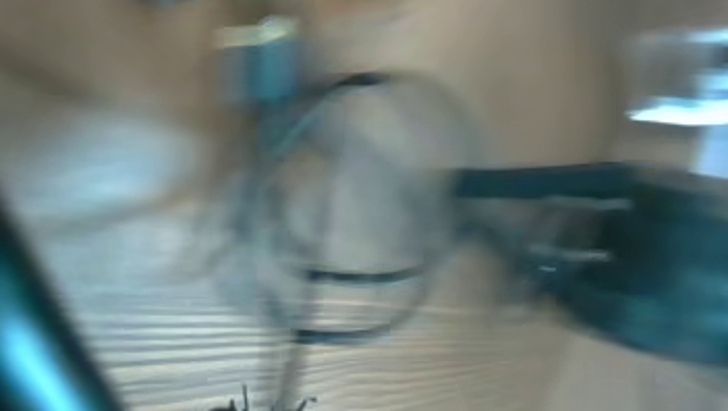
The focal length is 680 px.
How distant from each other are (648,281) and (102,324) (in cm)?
18.7

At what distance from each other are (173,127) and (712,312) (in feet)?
0.610

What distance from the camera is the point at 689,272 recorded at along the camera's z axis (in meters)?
0.242

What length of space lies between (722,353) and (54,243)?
0.720 feet

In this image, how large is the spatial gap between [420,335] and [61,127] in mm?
321

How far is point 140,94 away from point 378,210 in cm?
17.1

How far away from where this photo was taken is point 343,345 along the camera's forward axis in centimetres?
36.8

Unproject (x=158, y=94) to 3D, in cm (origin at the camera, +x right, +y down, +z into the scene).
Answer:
(-6.4, -3.4, 20.1)

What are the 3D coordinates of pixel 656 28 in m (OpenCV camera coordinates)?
(0.259, -0.160, 0.651)

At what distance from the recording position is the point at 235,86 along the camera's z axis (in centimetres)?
22.8

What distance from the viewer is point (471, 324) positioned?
536 millimetres

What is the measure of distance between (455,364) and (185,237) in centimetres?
34.9

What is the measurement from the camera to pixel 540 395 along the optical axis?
84.8cm

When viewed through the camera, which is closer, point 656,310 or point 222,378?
point 656,310

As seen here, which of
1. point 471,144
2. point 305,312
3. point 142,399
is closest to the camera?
point 142,399

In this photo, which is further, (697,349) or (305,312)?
(305,312)

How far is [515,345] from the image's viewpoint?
661 mm

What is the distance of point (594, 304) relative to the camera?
10.21 inches

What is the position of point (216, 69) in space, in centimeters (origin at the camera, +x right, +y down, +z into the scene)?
(-4.9, -4.5, 21.8)

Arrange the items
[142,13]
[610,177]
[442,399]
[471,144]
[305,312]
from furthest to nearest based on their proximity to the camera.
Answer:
[442,399] → [471,144] → [305,312] → [610,177] → [142,13]

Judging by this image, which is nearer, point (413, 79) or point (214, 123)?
point (214, 123)

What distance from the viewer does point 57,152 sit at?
0.583 feet

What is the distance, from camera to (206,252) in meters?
0.247
